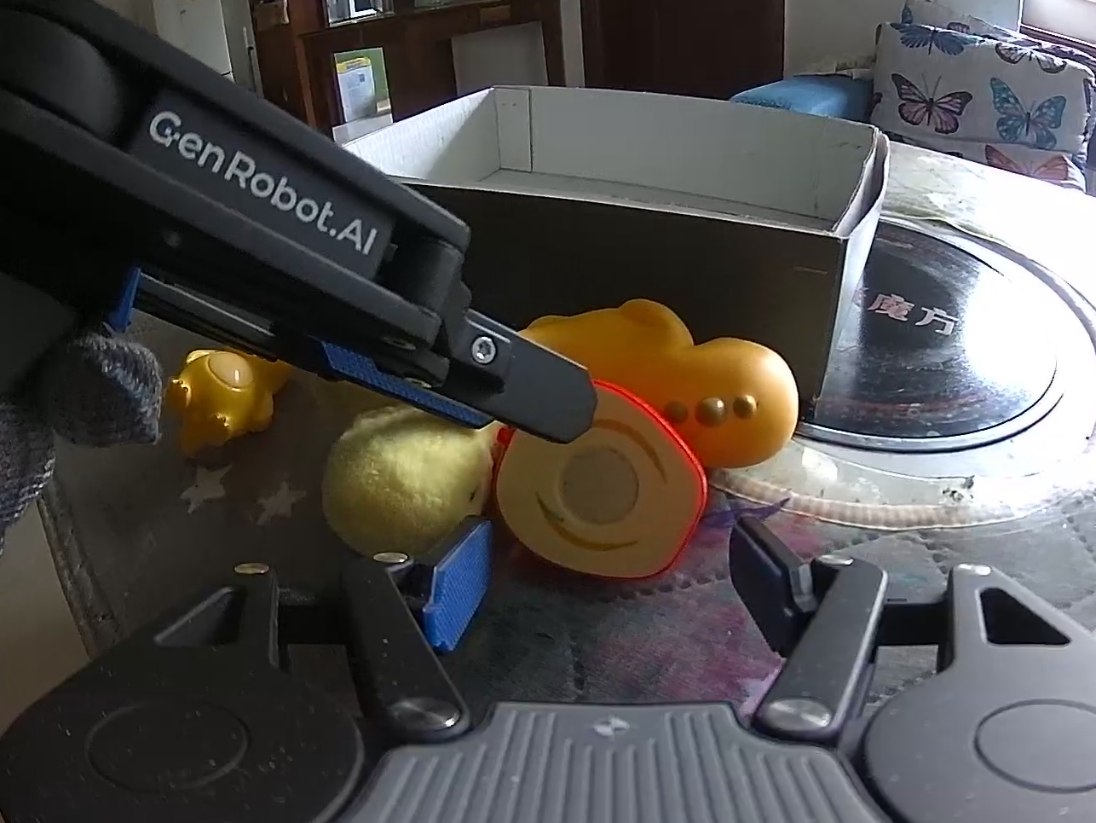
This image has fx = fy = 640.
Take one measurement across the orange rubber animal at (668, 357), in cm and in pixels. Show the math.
True size: about 7.2 cm
Edges: (603, 309), (785, 443)
Size in pixels = sqrt((785 - 603)^2 + (443 - 309)^2) = 226 px
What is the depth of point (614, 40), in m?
2.38
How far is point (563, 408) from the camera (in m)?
0.14
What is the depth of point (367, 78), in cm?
367.9
